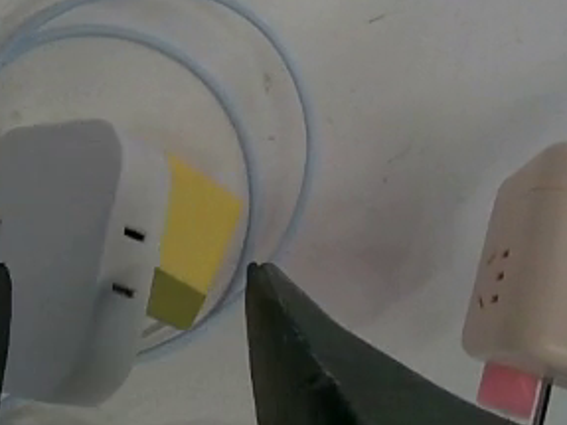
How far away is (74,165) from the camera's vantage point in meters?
0.176

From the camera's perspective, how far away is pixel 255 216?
0.282 metres

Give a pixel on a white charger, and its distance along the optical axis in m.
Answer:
(52, 248), 0.174 m

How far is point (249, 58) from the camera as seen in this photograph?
0.889ft

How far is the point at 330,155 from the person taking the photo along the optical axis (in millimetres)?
306

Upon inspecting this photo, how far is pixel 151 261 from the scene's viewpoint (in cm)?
16.9

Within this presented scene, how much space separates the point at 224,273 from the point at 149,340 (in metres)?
0.037

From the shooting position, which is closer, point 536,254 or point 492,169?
point 536,254

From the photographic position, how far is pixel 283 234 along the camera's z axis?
295 millimetres

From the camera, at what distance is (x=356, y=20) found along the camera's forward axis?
30.4cm

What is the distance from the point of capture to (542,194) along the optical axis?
20.7 cm

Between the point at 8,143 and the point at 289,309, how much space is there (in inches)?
4.69

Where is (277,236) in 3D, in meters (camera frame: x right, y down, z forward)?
(-0.003, 0.008, 0.293)

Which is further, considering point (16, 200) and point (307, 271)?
point (307, 271)

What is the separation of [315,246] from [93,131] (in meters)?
0.147

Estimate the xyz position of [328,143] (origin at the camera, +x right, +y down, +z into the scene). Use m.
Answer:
(0.017, -0.027, 0.304)

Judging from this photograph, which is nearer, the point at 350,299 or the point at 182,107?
the point at 182,107

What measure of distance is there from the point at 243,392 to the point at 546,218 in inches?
5.38
